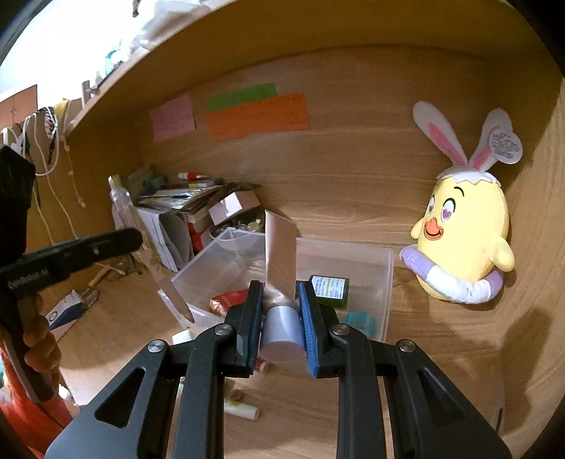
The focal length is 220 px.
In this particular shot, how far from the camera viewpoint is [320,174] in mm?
365

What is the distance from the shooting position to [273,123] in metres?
0.344

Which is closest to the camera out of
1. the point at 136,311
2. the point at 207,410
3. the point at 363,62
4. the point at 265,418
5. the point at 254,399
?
the point at 207,410

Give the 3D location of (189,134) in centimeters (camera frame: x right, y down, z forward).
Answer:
(-19.6, -21.9, 41.5)

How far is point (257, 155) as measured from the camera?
0.389m

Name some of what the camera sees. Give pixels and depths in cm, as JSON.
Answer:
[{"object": "dark green bottle", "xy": [330, 291], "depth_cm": 25.5}, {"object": "cosmetic tube", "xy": [279, 257], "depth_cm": 13.4}, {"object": "wooden desk", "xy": [441, 353], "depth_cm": 17.6}, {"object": "red packet", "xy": [230, 298], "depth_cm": 28.6}]

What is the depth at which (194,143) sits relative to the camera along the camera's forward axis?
423 mm

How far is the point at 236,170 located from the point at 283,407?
1.333ft

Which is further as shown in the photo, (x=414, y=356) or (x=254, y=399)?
(x=254, y=399)

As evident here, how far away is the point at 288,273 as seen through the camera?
0.131 m

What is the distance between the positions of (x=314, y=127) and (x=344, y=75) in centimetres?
10.5

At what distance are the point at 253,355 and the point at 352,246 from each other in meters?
0.231

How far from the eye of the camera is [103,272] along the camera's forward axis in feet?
1.363

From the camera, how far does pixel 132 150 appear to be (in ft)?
1.526

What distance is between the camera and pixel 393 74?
225mm

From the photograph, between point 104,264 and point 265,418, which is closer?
point 265,418

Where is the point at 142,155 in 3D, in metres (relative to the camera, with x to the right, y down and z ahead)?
(-0.383, -0.222, 0.499)

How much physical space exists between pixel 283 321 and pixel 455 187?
24.9 cm
